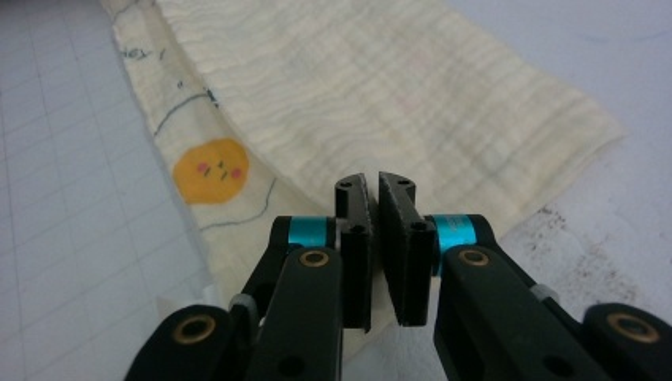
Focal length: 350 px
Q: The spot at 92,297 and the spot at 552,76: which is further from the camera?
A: the spot at 552,76
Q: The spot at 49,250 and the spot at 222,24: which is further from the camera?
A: the spot at 222,24
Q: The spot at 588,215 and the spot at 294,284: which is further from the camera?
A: the spot at 588,215
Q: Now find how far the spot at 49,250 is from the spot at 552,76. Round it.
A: 9 inches
